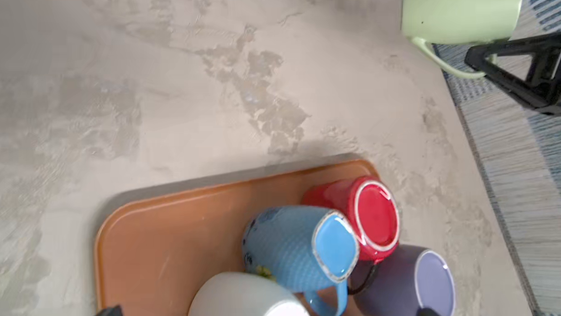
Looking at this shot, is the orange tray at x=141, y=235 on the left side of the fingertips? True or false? true
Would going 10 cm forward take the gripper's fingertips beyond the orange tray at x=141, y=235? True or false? false
